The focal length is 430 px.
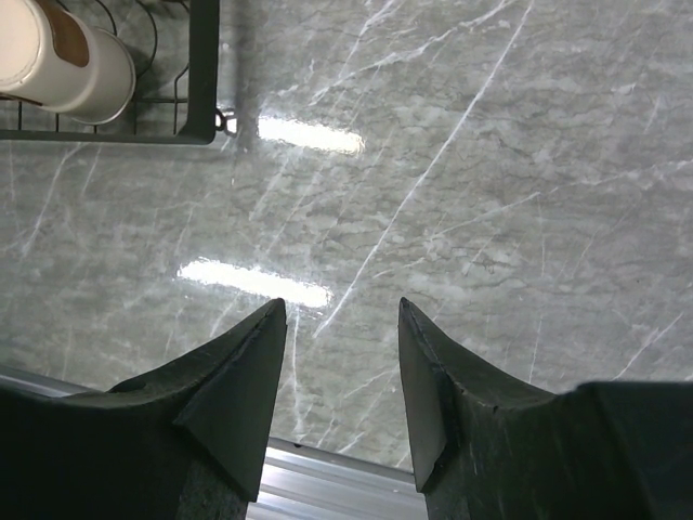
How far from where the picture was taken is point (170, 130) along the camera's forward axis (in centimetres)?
37.3

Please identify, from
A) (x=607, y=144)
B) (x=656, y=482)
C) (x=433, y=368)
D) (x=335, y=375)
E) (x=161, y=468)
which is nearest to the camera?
(x=656, y=482)

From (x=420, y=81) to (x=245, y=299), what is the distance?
23.9cm

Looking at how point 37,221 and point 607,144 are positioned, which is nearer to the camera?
point 607,144

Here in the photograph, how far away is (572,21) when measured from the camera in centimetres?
32.3

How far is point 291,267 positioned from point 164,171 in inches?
5.63

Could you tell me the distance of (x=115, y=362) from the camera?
410mm

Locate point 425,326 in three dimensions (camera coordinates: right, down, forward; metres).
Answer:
(0.019, 0.019, 0.115)

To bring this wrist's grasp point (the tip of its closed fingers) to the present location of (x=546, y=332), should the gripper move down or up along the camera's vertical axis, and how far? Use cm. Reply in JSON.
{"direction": "down", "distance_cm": 4.4}

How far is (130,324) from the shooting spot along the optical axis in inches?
15.85

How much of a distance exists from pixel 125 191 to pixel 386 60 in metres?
0.258

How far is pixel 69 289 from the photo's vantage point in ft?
1.332

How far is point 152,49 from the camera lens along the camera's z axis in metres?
0.365

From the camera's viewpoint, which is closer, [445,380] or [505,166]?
[445,380]

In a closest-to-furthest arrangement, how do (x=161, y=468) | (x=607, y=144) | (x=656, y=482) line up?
(x=656, y=482) → (x=161, y=468) → (x=607, y=144)

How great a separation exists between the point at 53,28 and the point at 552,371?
44.4cm

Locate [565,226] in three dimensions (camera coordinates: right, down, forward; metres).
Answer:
(0.170, -0.025, 0.343)

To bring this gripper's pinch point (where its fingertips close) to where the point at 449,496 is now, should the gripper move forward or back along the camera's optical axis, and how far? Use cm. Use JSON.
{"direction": "back", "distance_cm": 7.9}

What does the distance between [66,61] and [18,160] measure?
0.566 ft

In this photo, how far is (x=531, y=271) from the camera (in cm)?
35.0

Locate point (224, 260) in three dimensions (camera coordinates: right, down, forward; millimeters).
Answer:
(-117, 2, 382)

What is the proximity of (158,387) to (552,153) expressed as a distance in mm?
342

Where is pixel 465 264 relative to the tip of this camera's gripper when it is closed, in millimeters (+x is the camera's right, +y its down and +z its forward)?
(97, -13, 207)

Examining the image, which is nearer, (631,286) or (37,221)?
(631,286)

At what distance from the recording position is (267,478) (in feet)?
1.324

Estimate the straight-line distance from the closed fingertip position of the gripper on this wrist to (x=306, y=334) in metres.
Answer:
0.240

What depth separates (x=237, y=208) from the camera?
14.74 inches
